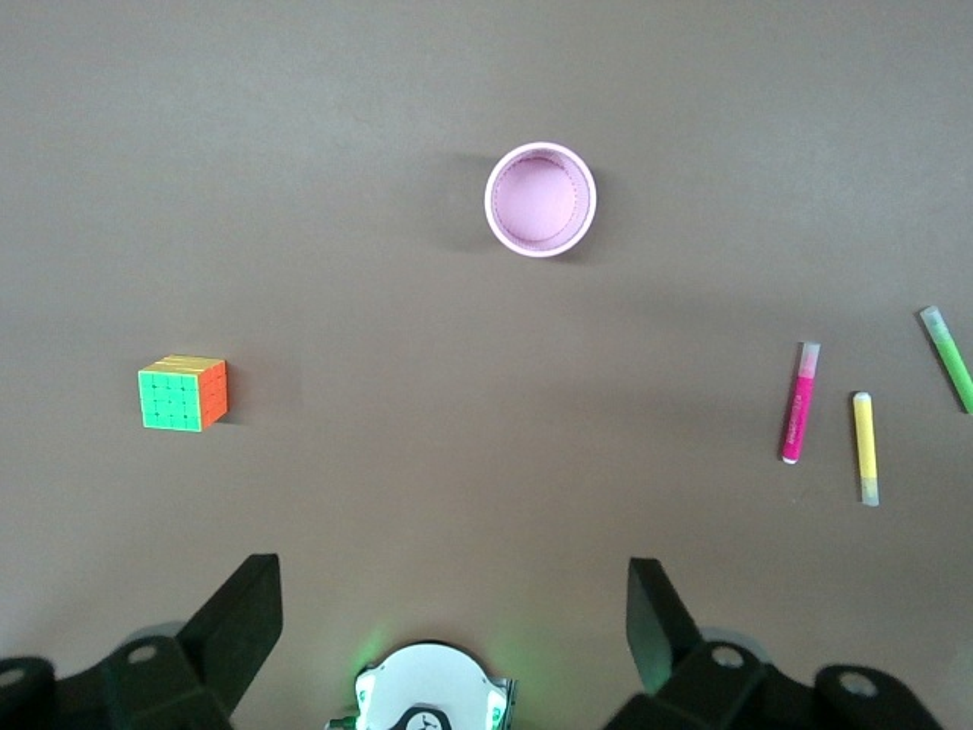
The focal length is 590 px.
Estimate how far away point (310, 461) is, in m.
0.65
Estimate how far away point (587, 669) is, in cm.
72.1
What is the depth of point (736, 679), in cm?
9.9
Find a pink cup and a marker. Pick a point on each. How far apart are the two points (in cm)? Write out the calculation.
Pink cup: pixel (538, 201), depth: about 55.8 cm
Marker: pixel (809, 353), depth: about 59.7 cm
Offset across the image: about 31.4 cm
Depth offset = 59.7 - 55.8 = 3.9 cm
Distance = sqrt(offset across the image^2 + depth offset^2) = sqrt(31.4^2 + 3.9^2) = 31.6 cm
